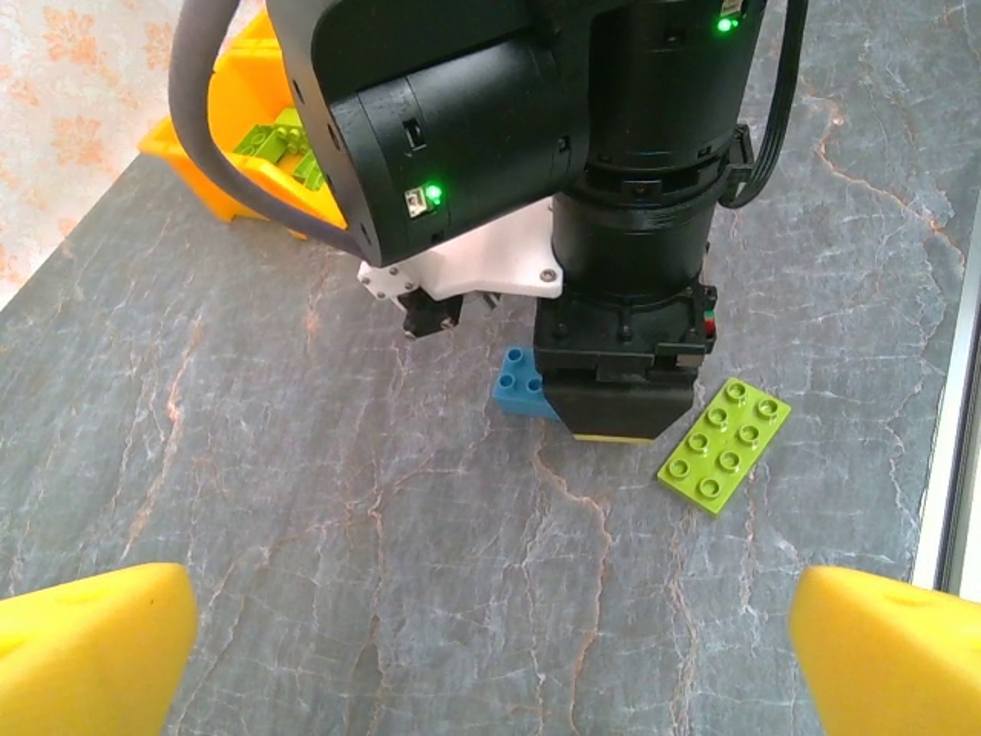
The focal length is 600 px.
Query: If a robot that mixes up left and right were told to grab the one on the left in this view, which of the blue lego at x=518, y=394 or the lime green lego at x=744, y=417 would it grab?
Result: The lime green lego
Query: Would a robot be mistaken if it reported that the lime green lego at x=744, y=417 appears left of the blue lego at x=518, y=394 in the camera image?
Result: Yes
